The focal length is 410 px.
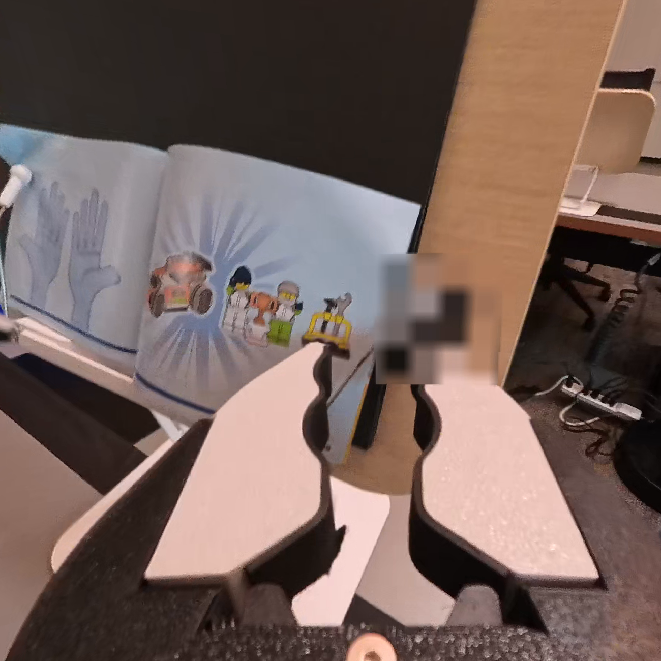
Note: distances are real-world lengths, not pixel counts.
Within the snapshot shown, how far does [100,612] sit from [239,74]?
19.5cm

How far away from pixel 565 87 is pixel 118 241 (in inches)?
8.08

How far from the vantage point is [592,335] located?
1.805 m

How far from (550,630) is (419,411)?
56mm

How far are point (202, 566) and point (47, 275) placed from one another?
0.827 feet

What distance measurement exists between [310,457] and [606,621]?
0.055 metres

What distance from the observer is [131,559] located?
65mm

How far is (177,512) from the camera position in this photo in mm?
72

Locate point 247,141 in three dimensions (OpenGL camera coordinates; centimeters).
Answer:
(-3.3, 7.8, -18.9)

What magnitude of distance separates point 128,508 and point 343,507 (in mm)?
286

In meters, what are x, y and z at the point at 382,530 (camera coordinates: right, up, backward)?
(0.043, -0.162, -0.309)

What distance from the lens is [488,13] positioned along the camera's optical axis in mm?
140

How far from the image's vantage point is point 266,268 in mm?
179

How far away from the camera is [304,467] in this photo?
0.261 ft

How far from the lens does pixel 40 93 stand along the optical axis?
258 millimetres

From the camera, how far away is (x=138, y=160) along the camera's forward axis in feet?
0.715

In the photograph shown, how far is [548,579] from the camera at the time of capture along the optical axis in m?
0.055

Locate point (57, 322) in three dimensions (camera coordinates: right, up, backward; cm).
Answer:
(-15.2, 0.2, -25.2)
